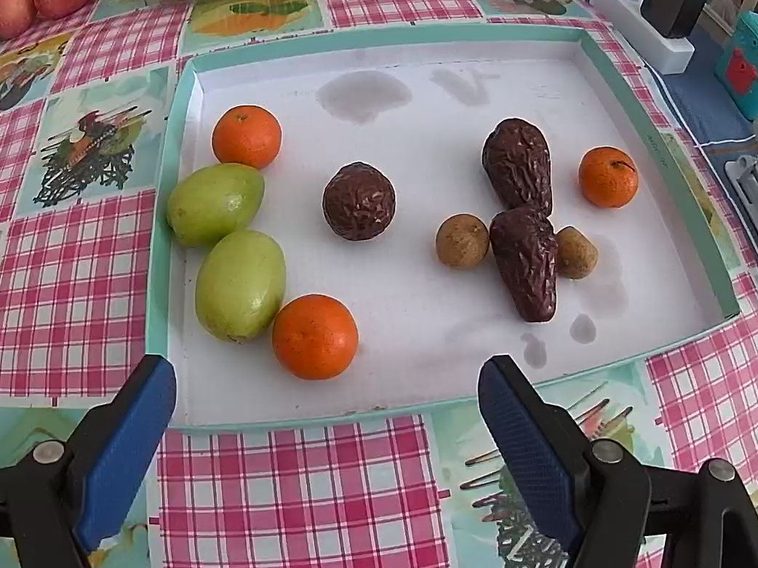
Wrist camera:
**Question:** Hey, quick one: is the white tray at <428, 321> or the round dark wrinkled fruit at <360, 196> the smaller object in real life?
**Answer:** the round dark wrinkled fruit

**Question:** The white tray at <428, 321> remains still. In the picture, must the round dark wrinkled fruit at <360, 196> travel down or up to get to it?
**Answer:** down

